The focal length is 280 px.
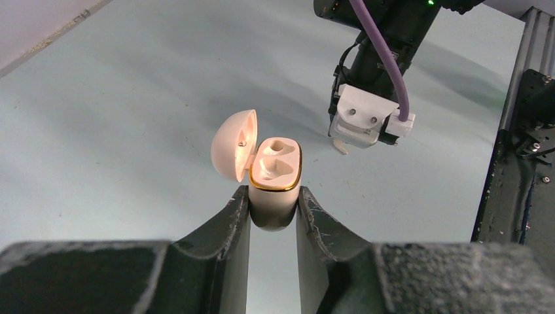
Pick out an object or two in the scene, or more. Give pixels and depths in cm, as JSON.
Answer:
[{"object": "desk", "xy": [98, 98], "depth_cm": 41.8}, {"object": "case", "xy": [275, 176], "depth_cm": 12.5}]

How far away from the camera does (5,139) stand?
37.6 cm

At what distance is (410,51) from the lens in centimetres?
28.6

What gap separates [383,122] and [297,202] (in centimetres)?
16.1

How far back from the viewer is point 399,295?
0.03 metres

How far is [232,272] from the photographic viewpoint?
72mm

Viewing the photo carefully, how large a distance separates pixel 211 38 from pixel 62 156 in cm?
29.4

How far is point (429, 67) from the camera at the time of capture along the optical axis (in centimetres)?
52.3

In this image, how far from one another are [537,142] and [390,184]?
27.5 centimetres

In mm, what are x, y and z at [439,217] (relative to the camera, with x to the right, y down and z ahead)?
(228, 86, 399)

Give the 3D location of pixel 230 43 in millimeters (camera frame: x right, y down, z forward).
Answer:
(-85, -199, 491)

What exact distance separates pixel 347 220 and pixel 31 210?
0.40 meters

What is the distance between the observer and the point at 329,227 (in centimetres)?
9.1

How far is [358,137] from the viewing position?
254 mm

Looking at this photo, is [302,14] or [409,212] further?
[302,14]

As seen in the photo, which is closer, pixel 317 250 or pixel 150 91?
pixel 317 250

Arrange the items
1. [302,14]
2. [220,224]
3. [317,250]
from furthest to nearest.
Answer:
[302,14] > [220,224] > [317,250]

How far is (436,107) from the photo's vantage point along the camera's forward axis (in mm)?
484
